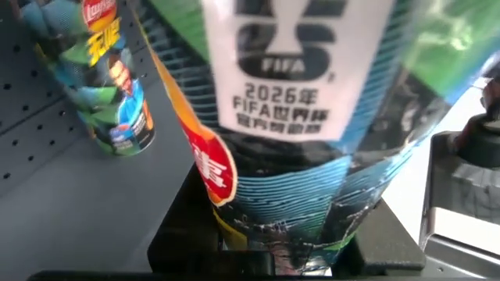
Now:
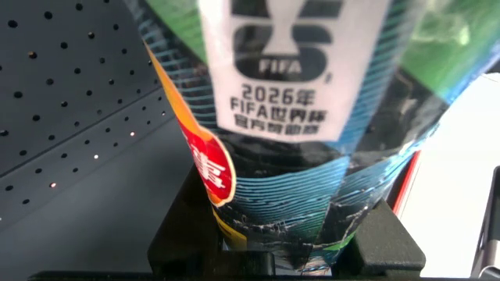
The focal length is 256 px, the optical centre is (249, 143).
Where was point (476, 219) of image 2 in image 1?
[418, 189]
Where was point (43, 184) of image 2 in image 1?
out of view
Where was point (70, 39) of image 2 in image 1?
out of view
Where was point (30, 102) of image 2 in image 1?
out of view
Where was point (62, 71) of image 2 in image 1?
out of view
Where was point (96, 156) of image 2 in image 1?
out of view
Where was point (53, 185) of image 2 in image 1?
out of view
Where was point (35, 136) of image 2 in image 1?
out of view
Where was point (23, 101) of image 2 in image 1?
out of view
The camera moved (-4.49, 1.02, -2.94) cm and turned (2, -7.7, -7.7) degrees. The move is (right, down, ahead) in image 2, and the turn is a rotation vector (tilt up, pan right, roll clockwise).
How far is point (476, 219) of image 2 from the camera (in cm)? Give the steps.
Match in image 1: (418, 189)
Lens distortion: small
With the camera's turn undone = (418, 189) rotated by (-2, 7.7, 7.7) degrees = (465, 231)
Parallax in y = 231 − 219 = 12 px
Pixels from centre = 231 − 143 = 88 px
Depth = (focal length × move down − pixels from centre × move ahead) / parallax = (256 × 1.02 − 88 × (-2.94)) / 12 = (261.12 − (-258.72)) / 12 = 519.84 / 12 = 43.3 cm
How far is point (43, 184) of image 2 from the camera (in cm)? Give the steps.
Match in image 1: out of view, so can't triangulate
Estimated depth ≈ 25.9 cm
